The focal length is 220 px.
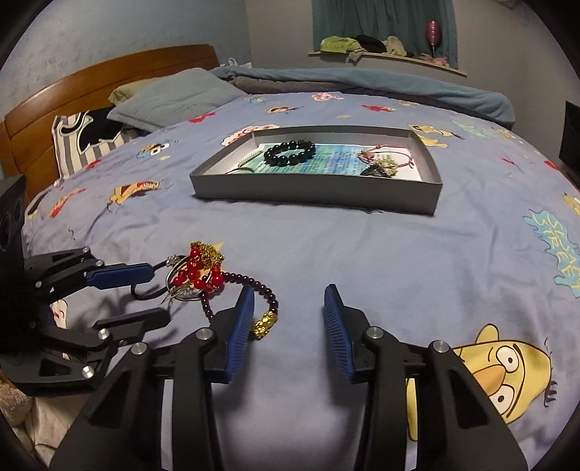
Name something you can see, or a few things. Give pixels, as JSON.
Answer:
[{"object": "purple bead bracelet", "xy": [236, 286]}]

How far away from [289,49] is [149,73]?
60.38 inches

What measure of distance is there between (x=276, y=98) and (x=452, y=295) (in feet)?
3.37

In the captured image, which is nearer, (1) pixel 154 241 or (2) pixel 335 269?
(2) pixel 335 269

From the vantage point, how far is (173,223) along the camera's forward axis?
228mm

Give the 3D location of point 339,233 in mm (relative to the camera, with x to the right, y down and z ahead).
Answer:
(44, -3, 182)

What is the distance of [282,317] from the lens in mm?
133

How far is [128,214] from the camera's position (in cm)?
24.7

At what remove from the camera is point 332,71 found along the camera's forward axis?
0.94 m

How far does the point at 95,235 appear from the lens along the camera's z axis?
0.757 feet

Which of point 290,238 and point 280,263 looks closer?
point 280,263

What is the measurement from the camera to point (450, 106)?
735 millimetres

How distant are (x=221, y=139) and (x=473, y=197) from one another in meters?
0.50

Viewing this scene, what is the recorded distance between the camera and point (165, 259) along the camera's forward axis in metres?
0.19

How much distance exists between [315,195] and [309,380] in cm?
16.9

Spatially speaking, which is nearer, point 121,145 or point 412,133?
point 412,133

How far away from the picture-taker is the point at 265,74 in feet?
3.46

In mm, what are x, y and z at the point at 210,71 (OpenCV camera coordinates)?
(-536, -1161, 1170)
